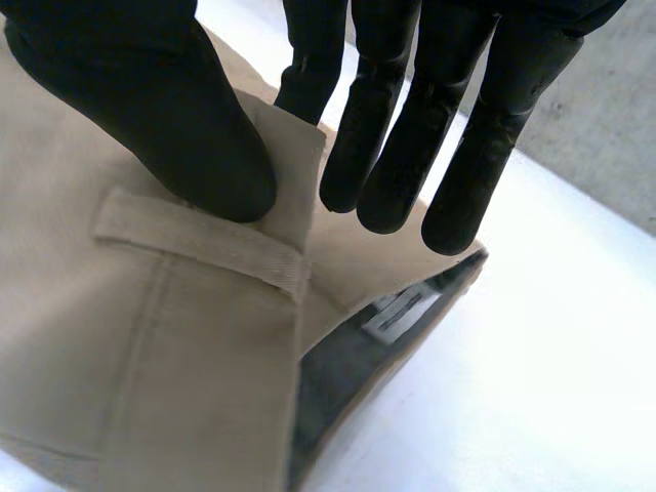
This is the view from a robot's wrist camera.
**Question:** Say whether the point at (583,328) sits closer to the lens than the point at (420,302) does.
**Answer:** nope

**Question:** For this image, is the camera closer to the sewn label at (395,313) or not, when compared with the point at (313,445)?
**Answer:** nope

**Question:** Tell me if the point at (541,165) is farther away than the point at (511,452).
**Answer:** yep

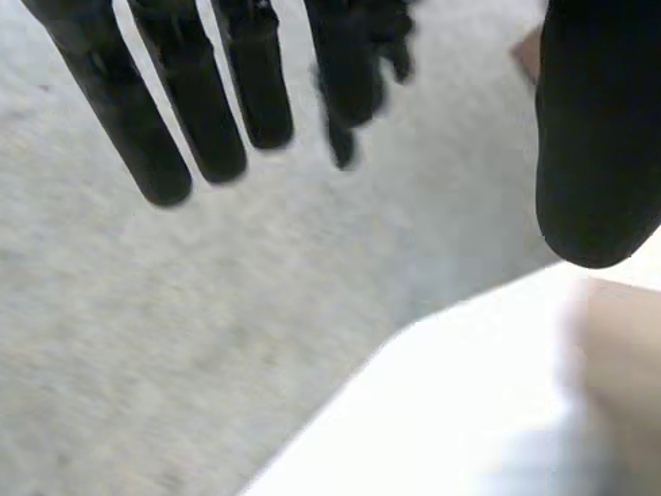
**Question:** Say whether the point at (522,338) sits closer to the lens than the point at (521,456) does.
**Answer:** nope

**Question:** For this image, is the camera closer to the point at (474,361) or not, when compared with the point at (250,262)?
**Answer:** yep

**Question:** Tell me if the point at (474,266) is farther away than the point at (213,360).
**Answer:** yep

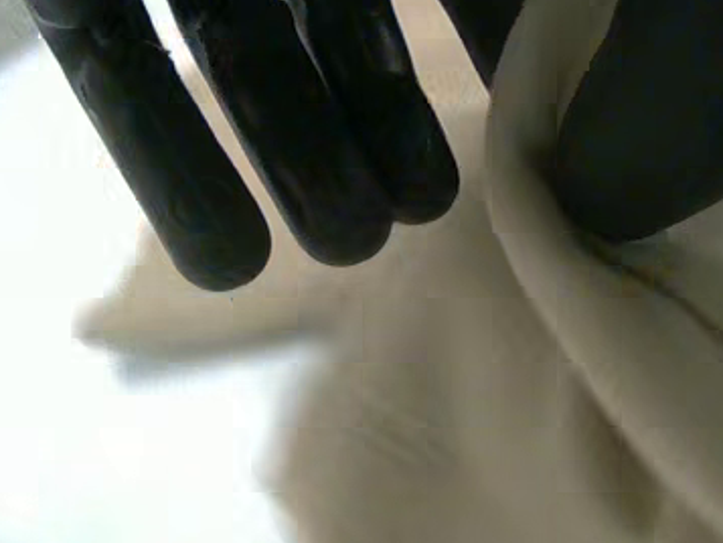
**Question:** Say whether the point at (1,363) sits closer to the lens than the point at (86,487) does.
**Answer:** nope

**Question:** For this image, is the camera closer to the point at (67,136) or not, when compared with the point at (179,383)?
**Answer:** nope

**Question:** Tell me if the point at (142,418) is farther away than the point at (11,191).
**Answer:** nope

